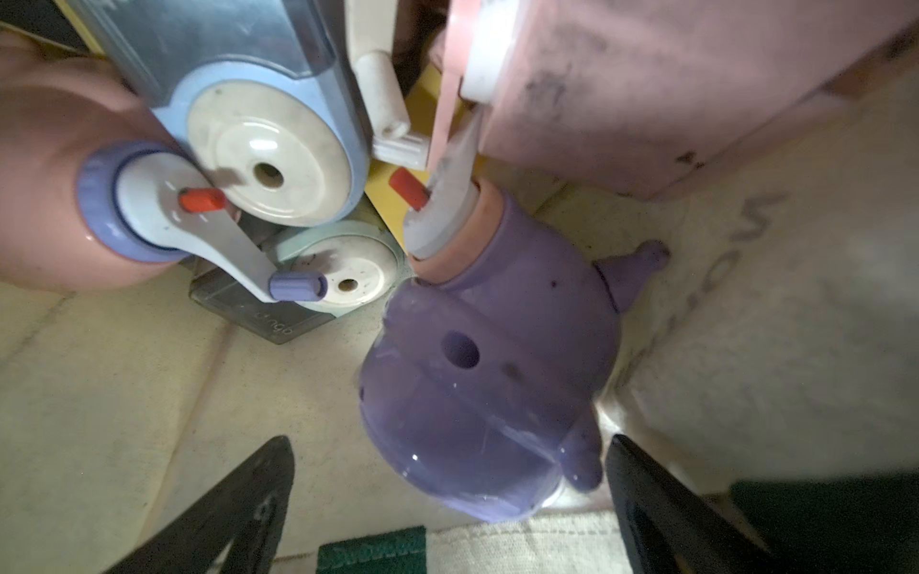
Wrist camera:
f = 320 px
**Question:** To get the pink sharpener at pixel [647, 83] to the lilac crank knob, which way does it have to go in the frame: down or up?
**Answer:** down

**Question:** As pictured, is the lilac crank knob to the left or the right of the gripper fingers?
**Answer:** left

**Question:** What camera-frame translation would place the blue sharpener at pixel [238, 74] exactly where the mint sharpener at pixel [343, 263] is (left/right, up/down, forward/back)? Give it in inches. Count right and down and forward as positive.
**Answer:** [0.4, 1.8, 2.3]

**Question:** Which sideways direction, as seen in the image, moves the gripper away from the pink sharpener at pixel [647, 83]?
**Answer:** left

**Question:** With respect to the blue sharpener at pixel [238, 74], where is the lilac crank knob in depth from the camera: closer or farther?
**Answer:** farther

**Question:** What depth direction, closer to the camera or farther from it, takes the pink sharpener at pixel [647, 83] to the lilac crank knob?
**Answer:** farther

